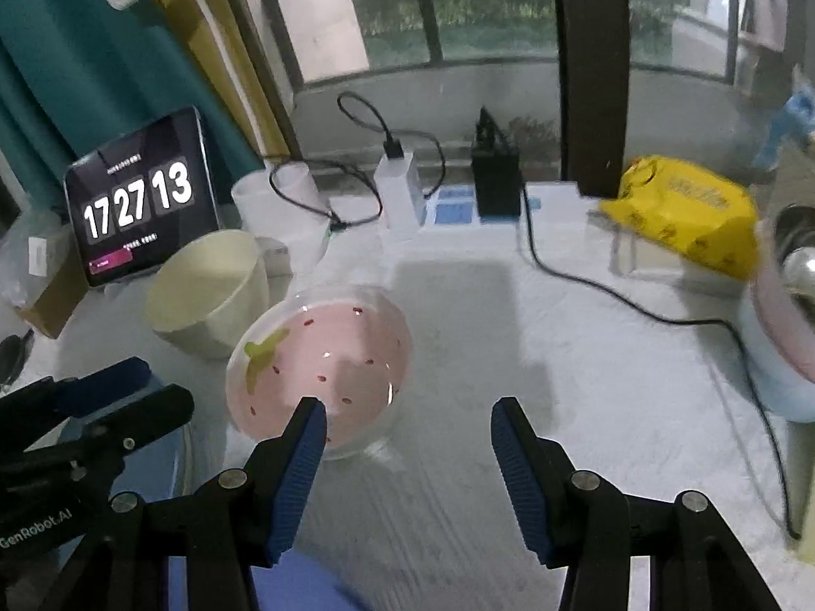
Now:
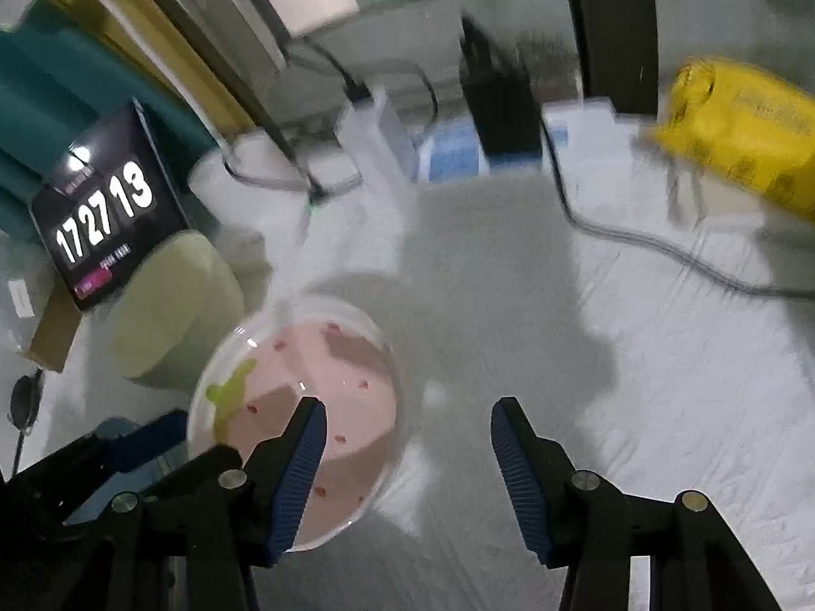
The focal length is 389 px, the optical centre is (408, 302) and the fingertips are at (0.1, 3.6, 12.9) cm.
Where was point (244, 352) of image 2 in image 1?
[280, 322]
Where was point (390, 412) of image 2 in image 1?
[388, 385]
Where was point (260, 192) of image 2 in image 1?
[292, 212]
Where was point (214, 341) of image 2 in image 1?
[244, 319]
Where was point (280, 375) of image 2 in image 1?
[304, 346]
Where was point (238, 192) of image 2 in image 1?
[274, 208]
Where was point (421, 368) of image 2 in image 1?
[413, 357]
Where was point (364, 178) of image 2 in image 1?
[382, 215]
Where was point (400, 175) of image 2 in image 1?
[413, 217]
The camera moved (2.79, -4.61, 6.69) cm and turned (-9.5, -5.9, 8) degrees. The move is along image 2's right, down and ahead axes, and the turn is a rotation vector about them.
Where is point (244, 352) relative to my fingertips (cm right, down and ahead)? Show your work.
Match in image 1: (280, 322)
Lens distortion: small
With the camera's turn undone = (280, 322) rotated by (9.5, 5.9, -8) degrees = (322, 272)
Disparity in y = 272 − 352 = -80 px
Pixels from centre = 272 − 302 = -30 px
Depth = (focal length × move down − pixels from centre × move ahead) / disparity = (389 × (-4.61) − (-30) × 6.69) / (-80) = (-1793.29 − (-200.7)) / (-80) = -1592.59 / (-80) = 19.9 cm
Right of the camera ≈ -9.0 cm
Down from the camera ≈ 2.7 cm
Offset = (right, down, depth) − fingertips = (-9.0, 2.7, 19.9) − (0.1, 3.6, 12.9) = (-9.1, -0.9, 7.0) cm
Would closing now pinch that exact spot? no
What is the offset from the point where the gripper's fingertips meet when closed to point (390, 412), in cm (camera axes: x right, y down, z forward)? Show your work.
Match in image 1: (388, 385)
Lens distortion: small
With the camera's turn undone = (388, 385) rotated by (9.5, 5.9, -8) degrees = (435, 319)
Disparity in y = 319 − 412 = -93 px
Pixels from centre = 319 − 302 = 17 px
Depth = (focal length × move down − pixels from centre × move ahead) / disparity = (389 × (-4.61) − 17 × 6.69) / (-93) = (-1793.29 − 113.73) / (-93) = -1907.02 / (-93) = 20.5 cm
Right of the camera = (x − centre x) × depth / focal length = (390 − 408) × 20.5 / 389 = -0.9 cm
Down from the camera = (y − centre y) × depth / focal length = (412 − 302) × 20.5 / 389 = 5.8 cm
Offset = (right, down, depth) − fingertips = (-0.9, 5.8, 20.5) − (0.1, 3.6, 12.9) = (-1.0, 2.2, 7.6) cm
Would closing now pinch that exact spot? no
